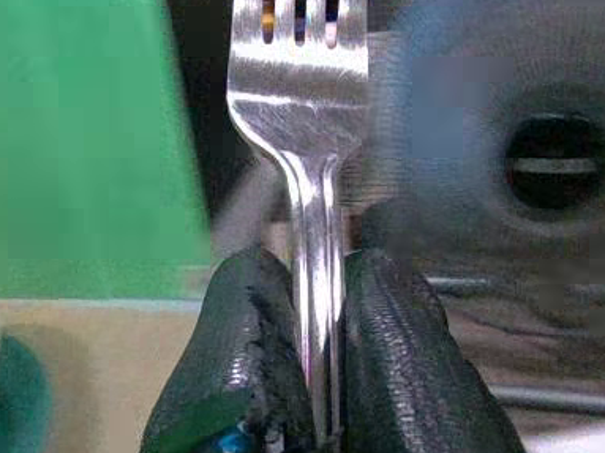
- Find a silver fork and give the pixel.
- [302, 62]
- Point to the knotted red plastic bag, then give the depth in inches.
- no knotted red plastic bag visible
